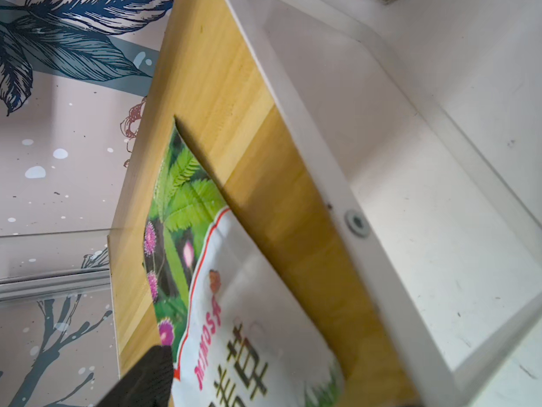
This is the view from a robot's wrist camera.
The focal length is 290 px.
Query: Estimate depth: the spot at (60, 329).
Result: approx. 74.0 cm
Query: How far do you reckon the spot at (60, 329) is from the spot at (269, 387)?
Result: approx. 86.9 cm
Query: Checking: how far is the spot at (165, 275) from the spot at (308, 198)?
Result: approx. 10.0 cm
